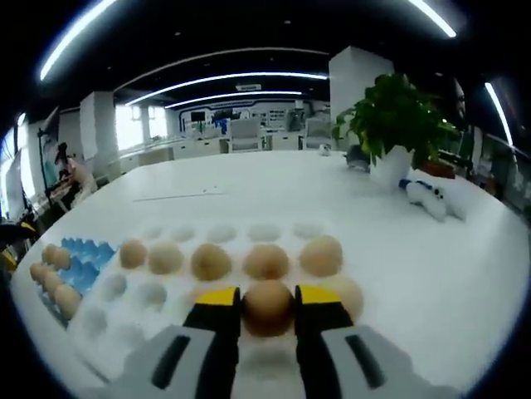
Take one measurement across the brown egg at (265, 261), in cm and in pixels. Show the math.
Actual span ≈ 4.0 cm
Edge pixels: (244, 261), (289, 261)
Apparent span = 289 − 244 = 45 px
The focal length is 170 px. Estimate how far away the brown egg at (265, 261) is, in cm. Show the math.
Distance = focal length × actual span ÷ apparent span = 170 × 4.0 ÷ 45 = 15.1 cm
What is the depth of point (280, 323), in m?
0.086
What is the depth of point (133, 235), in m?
0.252
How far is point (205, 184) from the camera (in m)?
0.482
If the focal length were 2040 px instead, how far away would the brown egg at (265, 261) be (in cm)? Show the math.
Distance = focal length × actual span ÷ apparent span = 2040 × 4.0 ÷ 45 = 181.3 cm
